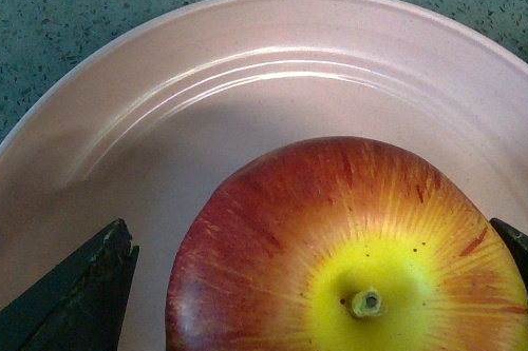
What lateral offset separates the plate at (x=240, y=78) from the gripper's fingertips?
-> 16 mm to the left
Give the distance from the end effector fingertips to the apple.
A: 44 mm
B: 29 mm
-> B
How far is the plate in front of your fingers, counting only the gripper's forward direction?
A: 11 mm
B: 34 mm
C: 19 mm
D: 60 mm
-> D
